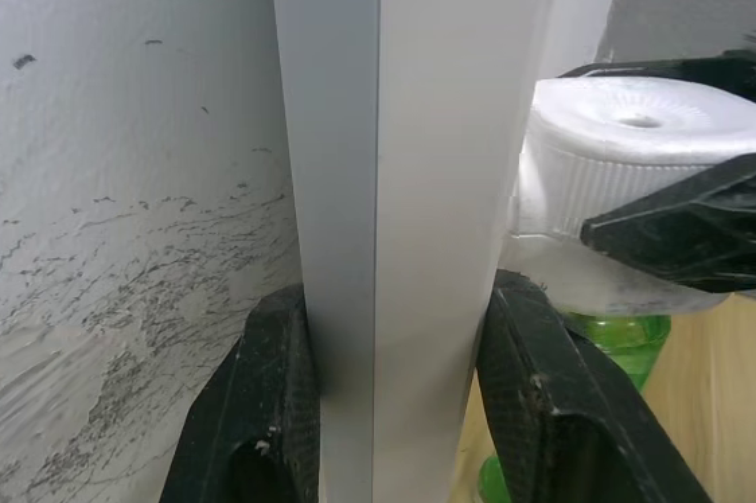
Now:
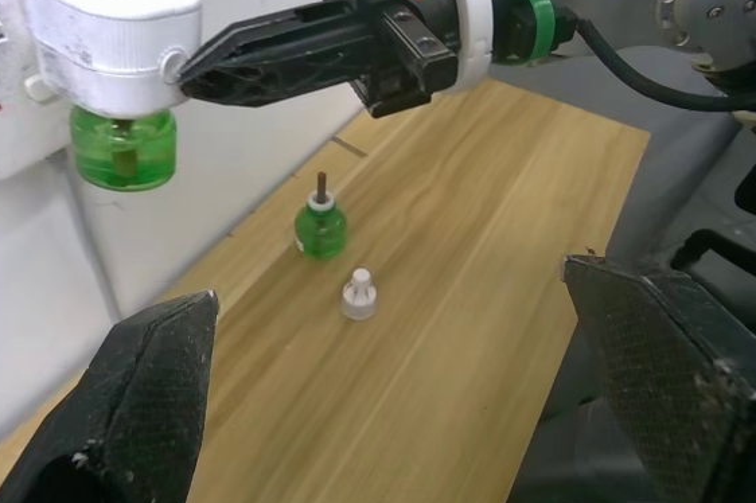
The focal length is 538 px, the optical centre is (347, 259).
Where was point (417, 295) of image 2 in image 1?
out of view
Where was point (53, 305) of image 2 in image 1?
out of view
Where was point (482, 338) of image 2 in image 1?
out of view
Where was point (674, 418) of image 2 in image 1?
on the gripper
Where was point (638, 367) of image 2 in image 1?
on the gripper
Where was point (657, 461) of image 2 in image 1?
on the gripper
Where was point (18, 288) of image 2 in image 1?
out of view
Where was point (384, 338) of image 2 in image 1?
out of view
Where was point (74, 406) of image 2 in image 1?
on the gripper
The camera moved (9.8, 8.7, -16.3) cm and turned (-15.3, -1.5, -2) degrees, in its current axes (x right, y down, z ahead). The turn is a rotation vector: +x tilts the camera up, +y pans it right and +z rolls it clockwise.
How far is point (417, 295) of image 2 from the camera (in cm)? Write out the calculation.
Same point in image 1: out of view, so can't triangulate
Depth ≈ 40.4 cm
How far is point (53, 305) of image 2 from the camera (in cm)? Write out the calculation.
Same point in image 1: out of view, so can't triangulate
Depth ≈ 33.7 cm
